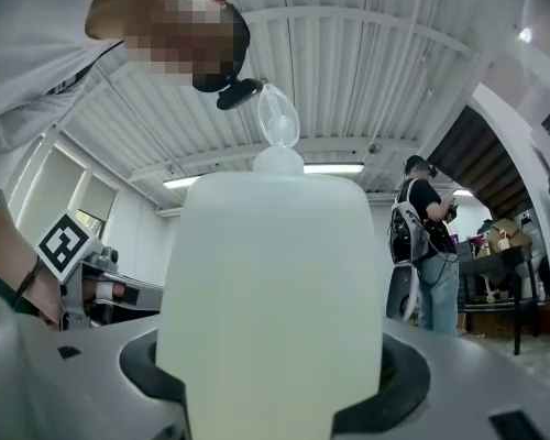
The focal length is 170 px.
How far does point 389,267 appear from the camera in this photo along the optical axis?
282.4 cm

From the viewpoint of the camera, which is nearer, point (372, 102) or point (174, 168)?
point (372, 102)

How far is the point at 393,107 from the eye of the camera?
66.02 inches

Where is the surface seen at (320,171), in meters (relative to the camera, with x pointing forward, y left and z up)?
(2.445, -0.696, 0.748)

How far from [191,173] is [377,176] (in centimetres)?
363.6

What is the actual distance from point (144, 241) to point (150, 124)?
2.61 m

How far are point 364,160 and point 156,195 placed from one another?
431.3 centimetres

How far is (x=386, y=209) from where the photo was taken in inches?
128.21

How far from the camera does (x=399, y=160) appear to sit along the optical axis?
254.1cm

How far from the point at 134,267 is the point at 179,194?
1934 millimetres

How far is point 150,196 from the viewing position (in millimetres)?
3212

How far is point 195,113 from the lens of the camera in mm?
1825

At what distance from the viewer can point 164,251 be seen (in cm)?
363.4

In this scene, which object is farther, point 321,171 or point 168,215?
point 168,215

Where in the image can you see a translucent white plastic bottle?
(268, 308)

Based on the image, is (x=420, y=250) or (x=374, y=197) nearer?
(x=420, y=250)

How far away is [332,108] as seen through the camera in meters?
1.83

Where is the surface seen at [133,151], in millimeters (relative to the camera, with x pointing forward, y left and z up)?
(2229, 2431, 1216)
